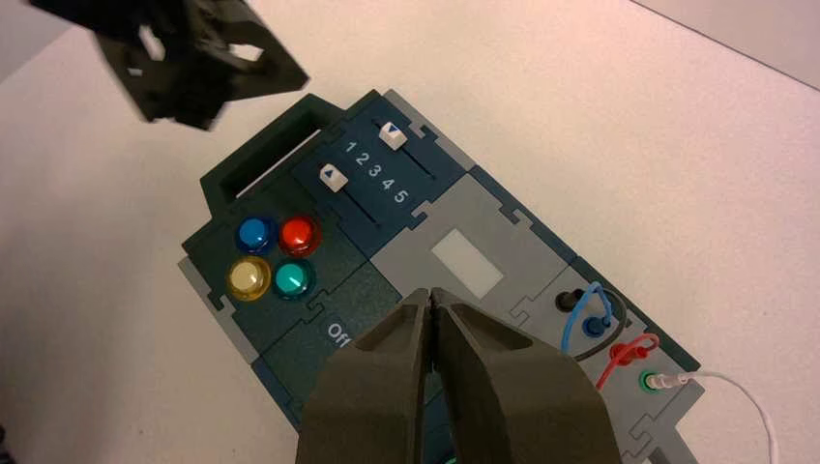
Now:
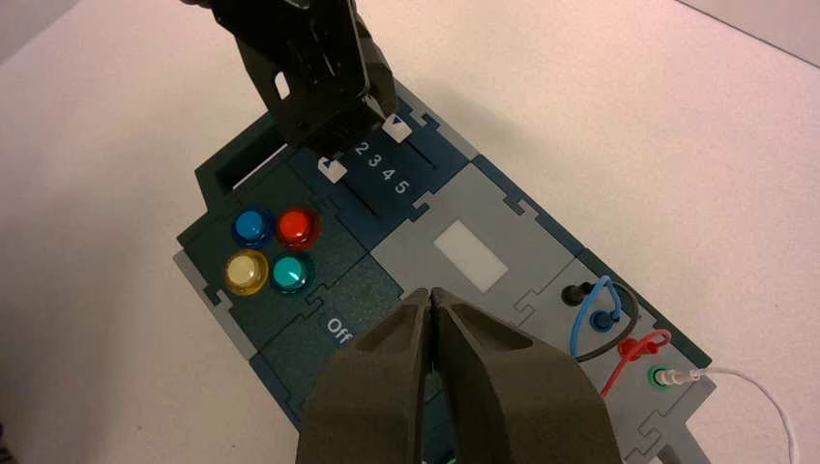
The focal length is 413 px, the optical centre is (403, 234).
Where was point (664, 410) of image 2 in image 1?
[655, 413]
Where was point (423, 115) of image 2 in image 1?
[421, 127]
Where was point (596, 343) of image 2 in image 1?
[587, 347]
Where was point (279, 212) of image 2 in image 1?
[282, 220]
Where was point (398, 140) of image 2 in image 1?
[394, 148]
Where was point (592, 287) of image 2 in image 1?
[582, 293]
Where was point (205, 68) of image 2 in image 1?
hidden
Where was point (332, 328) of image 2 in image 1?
[332, 333]
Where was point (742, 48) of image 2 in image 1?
[730, 63]
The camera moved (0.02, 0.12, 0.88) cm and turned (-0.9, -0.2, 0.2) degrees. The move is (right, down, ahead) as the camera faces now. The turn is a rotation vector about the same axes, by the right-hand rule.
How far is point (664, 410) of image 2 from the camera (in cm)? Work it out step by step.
Same point in image 1: (655, 413)
Lens distortion: small
Without the rotation = (655, 413) rotated by (0.9, 0.2, -0.2) degrees = (656, 405)
Shift in x = 656 - 664 = -8 px, too small to triangulate
Estimated depth: about 24.2 cm
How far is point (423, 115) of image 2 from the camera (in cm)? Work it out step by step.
Same point in image 1: (421, 127)
Lens distortion: small
Without the rotation = (421, 127) rotated by (0.9, 0.2, -0.2) degrees = (422, 120)
Shift in y = 120 - 115 = 5 px, too small to triangulate
Estimated depth: about 31.6 cm
